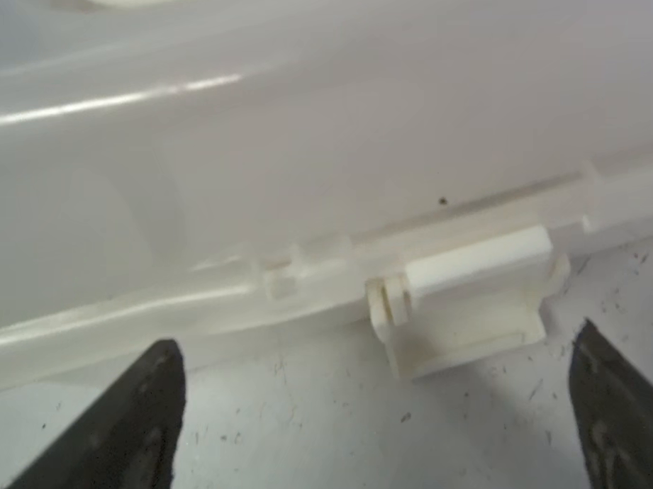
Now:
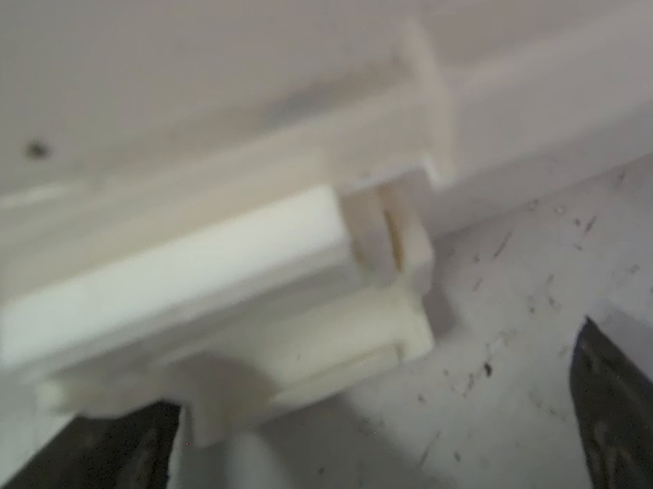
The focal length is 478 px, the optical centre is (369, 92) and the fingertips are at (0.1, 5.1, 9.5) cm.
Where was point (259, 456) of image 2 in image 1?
[419, 392]
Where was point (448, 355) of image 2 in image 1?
[551, 341]
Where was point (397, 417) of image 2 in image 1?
[515, 368]
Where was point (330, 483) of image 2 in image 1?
[472, 403]
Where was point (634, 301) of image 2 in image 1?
out of view
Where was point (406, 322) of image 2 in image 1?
[525, 318]
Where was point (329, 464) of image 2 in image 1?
[471, 391]
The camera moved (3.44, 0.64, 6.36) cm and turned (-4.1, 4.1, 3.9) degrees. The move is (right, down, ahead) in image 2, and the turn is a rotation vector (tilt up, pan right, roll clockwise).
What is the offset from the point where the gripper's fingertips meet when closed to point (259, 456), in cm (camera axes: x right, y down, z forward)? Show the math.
Same point in image 1: (419, 392)
Lens distortion: small
Without the rotation = (419, 392) rotated by (4.1, -4.1, -3.9) degrees = (402, 342)
Shift in x = 402 - 259 = 143 px
Pixels from centre = 402 - 369 = 33 px
Depth = (focal length * move right - pixels from centre * move ahead) / shift = (478 * 3.44 - 33 * 6.36) / 143 = (1644.32 - 209.88) / 143 = 1434.44 / 143 = 10.0 cm
Right of the camera ≈ -2.3 cm
Down from the camera ≈ 7.1 cm
Offset = (right, down, depth) - fingertips = (-2.3, 7.1, 10.0) - (0.1, 5.1, 9.5) = (-2.4, 2.0, 0.5) cm
If I closed now, would that point be between the fingertips? no
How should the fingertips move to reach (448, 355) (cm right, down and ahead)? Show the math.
Same point in image 1: (551, 341)
Lens distortion: small, but non-square pixels can throw off triangulation
Depth ≈ 10.2 cm
Right of the camera ≈ 1.7 cm
Down from the camera ≈ 5.2 cm
Offset = (right, down, depth) - fingertips = (1.7, 5.2, 10.2) - (0.1, 5.1, 9.5) = (1.6, 0.1, 0.7) cm
If I closed now, would that point be between the fingertips? maybe
